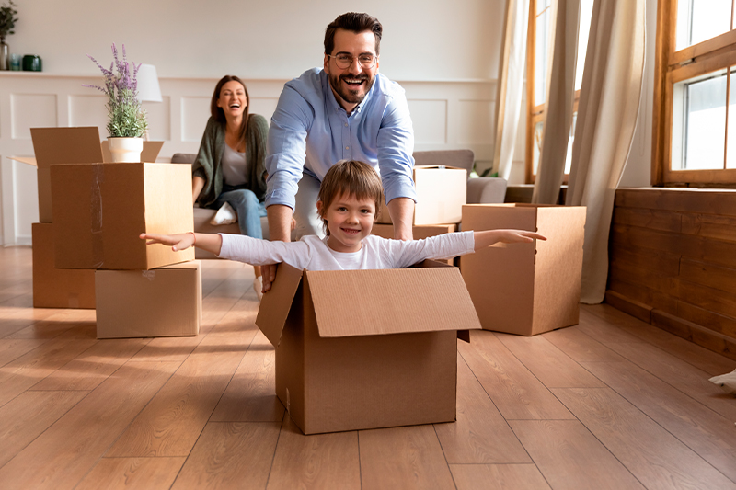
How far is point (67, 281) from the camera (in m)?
2.678
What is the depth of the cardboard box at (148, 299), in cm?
218.0
